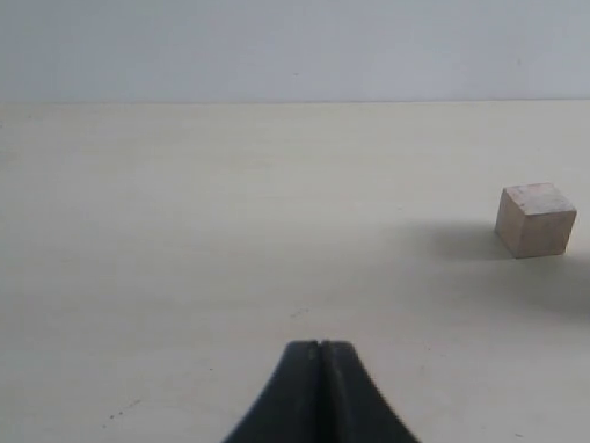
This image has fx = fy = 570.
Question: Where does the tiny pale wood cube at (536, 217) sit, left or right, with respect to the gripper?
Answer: Right.

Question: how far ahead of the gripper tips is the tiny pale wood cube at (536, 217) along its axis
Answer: Roughly 286 millimeters.

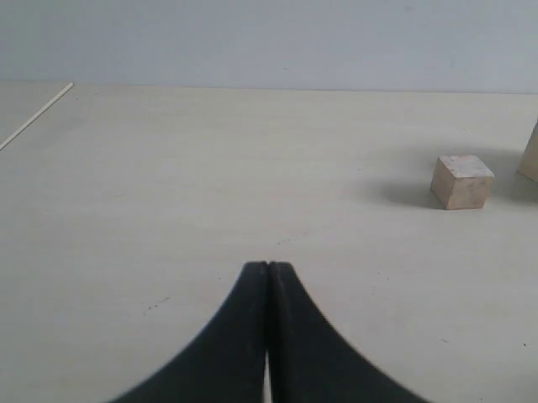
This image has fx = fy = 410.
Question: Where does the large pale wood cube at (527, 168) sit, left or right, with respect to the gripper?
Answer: Right.

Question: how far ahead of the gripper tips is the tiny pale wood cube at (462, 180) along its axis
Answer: Roughly 274 millimeters.

